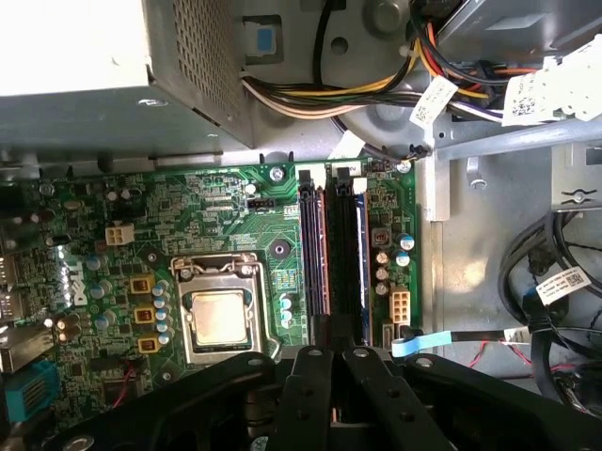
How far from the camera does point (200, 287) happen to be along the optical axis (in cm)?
21.5

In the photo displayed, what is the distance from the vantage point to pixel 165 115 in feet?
0.321

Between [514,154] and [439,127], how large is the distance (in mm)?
55

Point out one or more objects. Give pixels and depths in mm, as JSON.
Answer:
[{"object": "CPU", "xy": [219, 318], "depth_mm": 217}, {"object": "grey PSU box", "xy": [75, 55], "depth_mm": 67}]

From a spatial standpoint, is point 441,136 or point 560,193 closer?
point 560,193

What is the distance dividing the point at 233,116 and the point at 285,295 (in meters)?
0.108

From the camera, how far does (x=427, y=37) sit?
6.38 inches

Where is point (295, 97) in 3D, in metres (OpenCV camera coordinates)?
(-0.003, -0.071, 0.199)

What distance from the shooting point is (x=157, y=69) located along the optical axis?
0.231 feet

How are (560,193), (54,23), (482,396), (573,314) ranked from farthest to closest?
1. (573,314)
2. (560,193)
3. (482,396)
4. (54,23)

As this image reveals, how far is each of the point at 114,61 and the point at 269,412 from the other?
100 millimetres

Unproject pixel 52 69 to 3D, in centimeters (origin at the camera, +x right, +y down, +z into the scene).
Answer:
(-4.6, -3.0, 6.8)

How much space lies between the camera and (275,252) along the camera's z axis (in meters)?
0.217

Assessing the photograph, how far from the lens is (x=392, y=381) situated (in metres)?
0.099

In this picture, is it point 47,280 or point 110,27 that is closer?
point 110,27

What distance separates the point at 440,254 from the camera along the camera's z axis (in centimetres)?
23.4

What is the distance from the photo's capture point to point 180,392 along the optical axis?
3.70 inches

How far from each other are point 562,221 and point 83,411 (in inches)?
12.12
